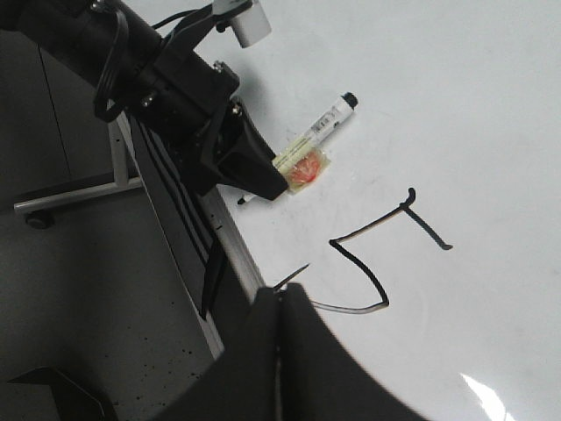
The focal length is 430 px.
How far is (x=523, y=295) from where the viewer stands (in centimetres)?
26.8

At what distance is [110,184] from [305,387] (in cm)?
138.6

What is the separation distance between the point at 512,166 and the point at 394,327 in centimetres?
13.4

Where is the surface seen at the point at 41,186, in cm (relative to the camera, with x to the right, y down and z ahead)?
(-71.3, -4.4, 127.3)

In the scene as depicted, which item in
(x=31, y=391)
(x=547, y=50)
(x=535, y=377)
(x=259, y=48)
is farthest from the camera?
(x=31, y=391)

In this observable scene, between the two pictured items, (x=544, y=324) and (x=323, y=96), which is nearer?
(x=544, y=324)

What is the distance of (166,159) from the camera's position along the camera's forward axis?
633 millimetres

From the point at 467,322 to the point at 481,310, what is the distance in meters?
0.01

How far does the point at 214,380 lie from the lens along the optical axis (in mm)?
71

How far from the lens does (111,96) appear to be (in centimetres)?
27.9

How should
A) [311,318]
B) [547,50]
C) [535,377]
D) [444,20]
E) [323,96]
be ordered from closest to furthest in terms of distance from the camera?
1. [311,318]
2. [535,377]
3. [547,50]
4. [444,20]
5. [323,96]

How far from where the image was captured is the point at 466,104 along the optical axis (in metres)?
0.31

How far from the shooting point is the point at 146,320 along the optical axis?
3.858 feet

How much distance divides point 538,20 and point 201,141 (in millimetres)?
247

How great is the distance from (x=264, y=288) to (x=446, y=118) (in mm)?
251

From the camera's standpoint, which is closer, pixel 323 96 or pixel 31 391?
pixel 323 96

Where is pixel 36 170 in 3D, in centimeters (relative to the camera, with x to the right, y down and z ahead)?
(-71.6, -8.9, 125.2)

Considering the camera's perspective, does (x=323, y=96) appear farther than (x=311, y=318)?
Yes

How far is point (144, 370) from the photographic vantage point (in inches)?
44.06

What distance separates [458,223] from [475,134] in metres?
0.06

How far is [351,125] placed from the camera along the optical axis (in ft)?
1.15

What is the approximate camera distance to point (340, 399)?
6.5cm

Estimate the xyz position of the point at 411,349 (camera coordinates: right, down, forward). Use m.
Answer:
(0.086, 0.100, 0.292)
